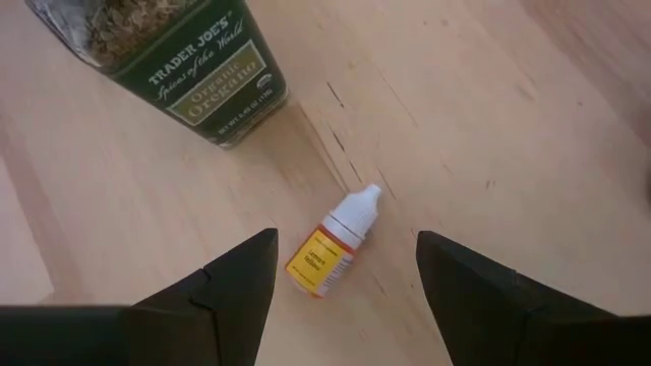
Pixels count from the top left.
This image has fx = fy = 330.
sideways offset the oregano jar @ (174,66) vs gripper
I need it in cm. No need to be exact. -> Left by 5 cm.
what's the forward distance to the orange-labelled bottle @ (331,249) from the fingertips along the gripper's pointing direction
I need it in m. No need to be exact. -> Roughly 0.01 m.
